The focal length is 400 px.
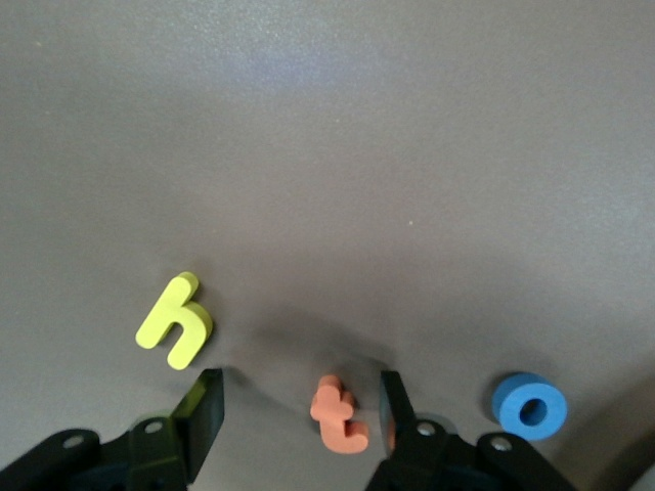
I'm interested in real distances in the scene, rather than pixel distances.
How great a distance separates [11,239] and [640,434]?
0.257 meters

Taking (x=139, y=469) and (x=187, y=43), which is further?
(x=187, y=43)

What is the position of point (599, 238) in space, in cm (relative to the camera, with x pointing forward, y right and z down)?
(14.1, 9.7, -0.3)

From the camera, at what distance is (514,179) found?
139 millimetres

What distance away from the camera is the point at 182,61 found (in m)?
0.137

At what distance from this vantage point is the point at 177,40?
13.6 centimetres

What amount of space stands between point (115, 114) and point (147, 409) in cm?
11.8

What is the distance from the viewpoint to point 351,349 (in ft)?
0.506

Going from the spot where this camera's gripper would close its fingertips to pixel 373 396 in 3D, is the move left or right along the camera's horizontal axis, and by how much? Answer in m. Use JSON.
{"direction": "right", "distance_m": 0.028}

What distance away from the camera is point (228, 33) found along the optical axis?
5.30 inches

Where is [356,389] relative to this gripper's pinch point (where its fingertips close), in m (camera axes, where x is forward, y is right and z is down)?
(-0.007, 0.021, -0.003)

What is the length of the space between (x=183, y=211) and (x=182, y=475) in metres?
0.090

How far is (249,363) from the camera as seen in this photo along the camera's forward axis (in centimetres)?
15.8

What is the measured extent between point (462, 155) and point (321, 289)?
70mm

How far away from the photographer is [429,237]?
5.68 inches

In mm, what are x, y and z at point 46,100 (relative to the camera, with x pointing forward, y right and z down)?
(142, -103, -53)

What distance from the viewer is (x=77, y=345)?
16.0cm

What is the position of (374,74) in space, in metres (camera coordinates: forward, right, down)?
(0.135, 0.015, -0.059)

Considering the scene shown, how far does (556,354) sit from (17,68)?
22.5 centimetres

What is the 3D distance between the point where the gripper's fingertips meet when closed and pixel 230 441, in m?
0.038

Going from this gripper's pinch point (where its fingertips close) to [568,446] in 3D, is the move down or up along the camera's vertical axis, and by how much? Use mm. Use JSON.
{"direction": "down", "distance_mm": 20}

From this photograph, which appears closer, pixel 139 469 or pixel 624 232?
pixel 139 469

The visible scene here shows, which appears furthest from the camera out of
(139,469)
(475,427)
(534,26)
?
(475,427)

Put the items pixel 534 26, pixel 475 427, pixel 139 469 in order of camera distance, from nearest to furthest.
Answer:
pixel 139 469
pixel 534 26
pixel 475 427

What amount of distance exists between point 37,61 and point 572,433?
245 millimetres

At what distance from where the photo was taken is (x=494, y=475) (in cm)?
9.6
